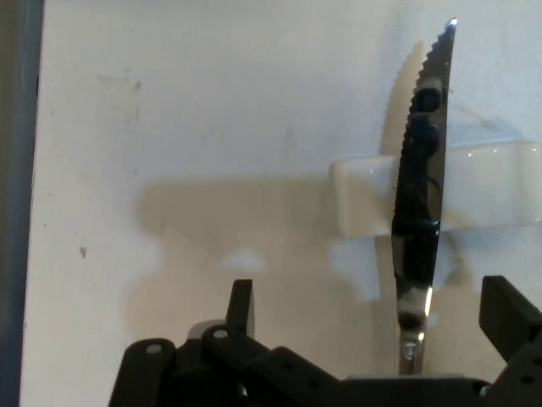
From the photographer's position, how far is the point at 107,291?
9.31 inches

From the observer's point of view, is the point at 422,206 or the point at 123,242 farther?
the point at 123,242

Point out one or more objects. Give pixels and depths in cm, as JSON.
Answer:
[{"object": "knife", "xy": [417, 220], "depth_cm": 19.4}]

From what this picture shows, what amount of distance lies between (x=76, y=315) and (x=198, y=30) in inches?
5.53

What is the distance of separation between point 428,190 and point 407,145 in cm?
1.9

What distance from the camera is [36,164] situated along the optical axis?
9.29 inches

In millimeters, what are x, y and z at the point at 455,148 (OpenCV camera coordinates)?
(71, -21, 198)

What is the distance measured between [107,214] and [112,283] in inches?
1.25

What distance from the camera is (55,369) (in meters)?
0.24

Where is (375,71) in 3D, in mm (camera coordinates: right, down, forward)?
(43, -55, 214)

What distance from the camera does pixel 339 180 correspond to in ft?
0.70

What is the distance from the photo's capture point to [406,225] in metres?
0.20

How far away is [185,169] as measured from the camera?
0.23m

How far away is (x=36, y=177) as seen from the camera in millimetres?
236

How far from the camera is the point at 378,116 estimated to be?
216 millimetres

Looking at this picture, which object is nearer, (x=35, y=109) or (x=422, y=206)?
(x=422, y=206)

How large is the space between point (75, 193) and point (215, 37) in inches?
3.71
